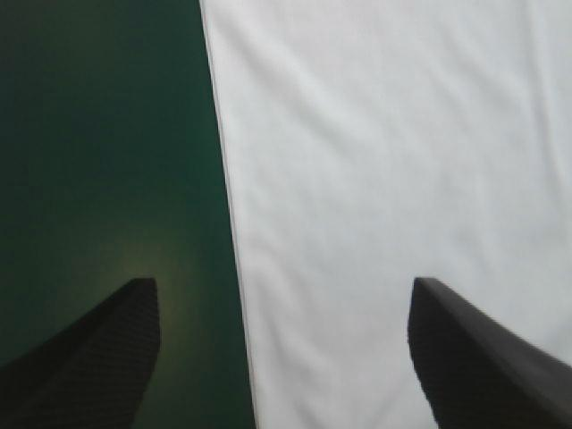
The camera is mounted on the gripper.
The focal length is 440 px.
move needed by the fingertips to reach the bare cover located at x=99, y=134, gripper frame
[inches] Round it. left by 4 inches, up by 1 inch, forward by 5 inches
